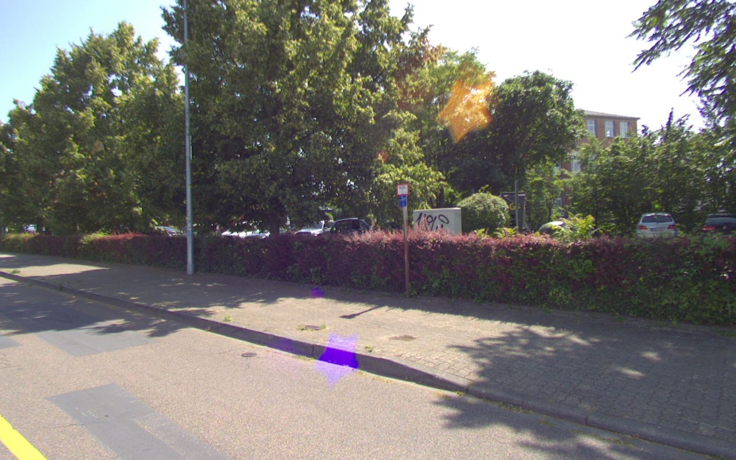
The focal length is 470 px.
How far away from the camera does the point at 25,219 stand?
29505 millimetres

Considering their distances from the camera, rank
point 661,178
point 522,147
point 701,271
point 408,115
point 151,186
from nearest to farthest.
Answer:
point 701,271
point 408,115
point 151,186
point 522,147
point 661,178

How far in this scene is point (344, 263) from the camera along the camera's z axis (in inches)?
375

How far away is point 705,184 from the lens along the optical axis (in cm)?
2594

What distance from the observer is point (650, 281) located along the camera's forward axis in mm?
6407

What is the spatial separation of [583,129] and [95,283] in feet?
70.7

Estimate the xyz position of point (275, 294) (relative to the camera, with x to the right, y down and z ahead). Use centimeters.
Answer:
(-188, 127, 944)

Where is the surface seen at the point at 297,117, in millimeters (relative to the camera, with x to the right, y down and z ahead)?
(-1612, -2490, 10459)

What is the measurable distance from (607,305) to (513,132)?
55.3 ft

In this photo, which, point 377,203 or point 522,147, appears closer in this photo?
point 377,203

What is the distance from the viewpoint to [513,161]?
20414 millimetres

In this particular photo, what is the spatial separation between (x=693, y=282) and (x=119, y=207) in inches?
804

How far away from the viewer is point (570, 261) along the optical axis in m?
6.94

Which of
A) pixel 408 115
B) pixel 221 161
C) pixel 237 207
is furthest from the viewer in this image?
pixel 237 207

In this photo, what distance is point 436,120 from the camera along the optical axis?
2829cm

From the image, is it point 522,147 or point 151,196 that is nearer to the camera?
point 151,196

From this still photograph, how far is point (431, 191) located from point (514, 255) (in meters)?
5.88

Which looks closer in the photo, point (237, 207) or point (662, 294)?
point (662, 294)

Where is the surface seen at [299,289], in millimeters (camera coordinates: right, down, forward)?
(-1471, 1234, 9945)

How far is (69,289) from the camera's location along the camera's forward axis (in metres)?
11.0

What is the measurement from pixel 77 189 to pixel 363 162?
562 inches

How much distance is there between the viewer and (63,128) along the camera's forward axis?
69.2ft

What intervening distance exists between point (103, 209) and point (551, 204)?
29.1 meters
